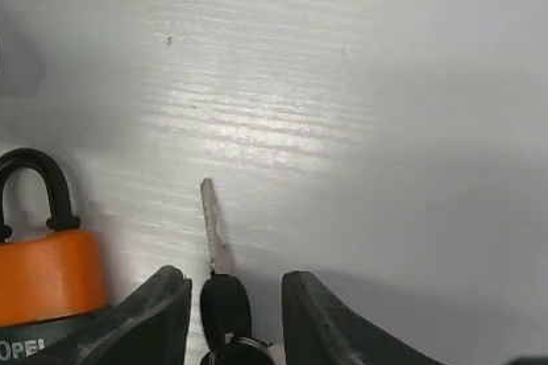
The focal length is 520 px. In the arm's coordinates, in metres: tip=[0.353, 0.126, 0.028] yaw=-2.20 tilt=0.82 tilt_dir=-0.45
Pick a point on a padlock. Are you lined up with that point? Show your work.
Padlock: pixel (37, 287)
Spot straight below the gripper: (245, 271)
Offset right in the image ≈ -0.062 m
Offset up in the image ≈ -0.005 m
Image right, in the arm's axes = (cos(yaw), sin(yaw)) = (cos(-2.20), sin(-2.20)) = (-0.589, -0.808)
Image up, in the arm's axes = (-sin(yaw), cos(yaw)) = (0.808, -0.589)
Move = offset right · image right + offset up · image up = -0.062 · (-0.589, -0.808) + (-0.005) · (0.808, -0.589) = (0.032, 0.053) m
New position = tip + move = (0.353, 0.126) + (0.032, 0.053) = (0.385, 0.179) m
Distance to move = √(0.032² + 0.053²) = 0.062 m
Lined up (within 0.02 m)? 0.062 ≥ 0.02, so no
